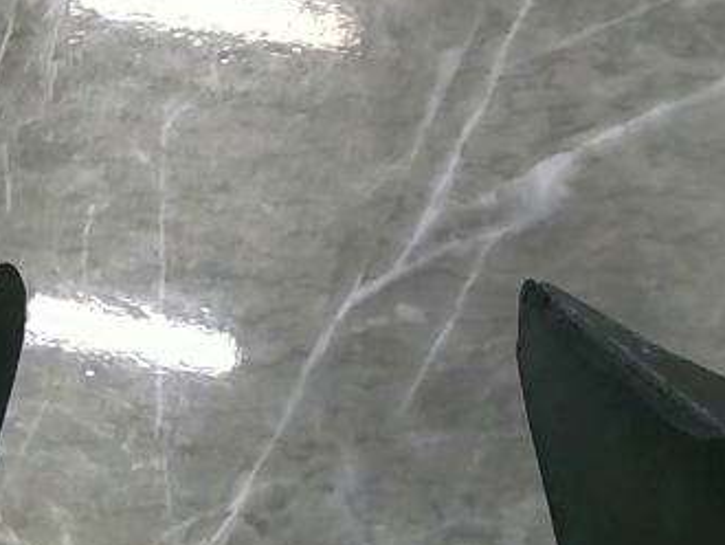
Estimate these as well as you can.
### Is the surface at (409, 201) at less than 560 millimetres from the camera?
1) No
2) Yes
2

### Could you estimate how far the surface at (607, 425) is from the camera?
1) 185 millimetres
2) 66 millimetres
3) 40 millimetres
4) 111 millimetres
4

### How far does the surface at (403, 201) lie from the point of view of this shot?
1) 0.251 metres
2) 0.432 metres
1

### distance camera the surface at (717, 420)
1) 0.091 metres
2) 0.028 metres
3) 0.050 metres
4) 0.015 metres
1

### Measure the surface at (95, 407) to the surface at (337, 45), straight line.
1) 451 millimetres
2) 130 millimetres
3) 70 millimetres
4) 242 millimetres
2

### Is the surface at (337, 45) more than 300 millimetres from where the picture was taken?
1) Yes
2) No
2

